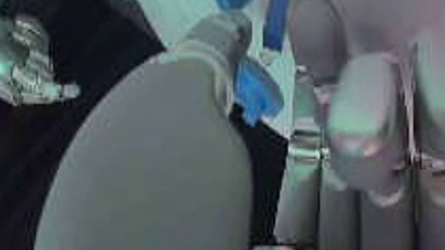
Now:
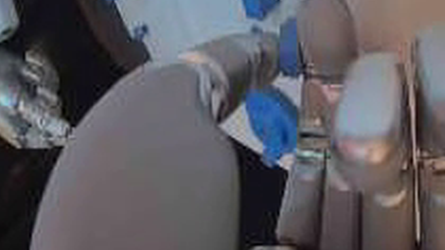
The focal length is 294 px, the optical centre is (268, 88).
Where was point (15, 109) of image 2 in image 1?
[10, 75]
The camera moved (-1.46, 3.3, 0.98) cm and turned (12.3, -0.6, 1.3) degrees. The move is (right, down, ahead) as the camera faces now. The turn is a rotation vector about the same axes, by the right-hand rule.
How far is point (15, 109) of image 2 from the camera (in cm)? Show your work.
In image 1: (10, 75)
Lens distortion: too large to triangulate
Depth by eye ≈ 24.5 cm
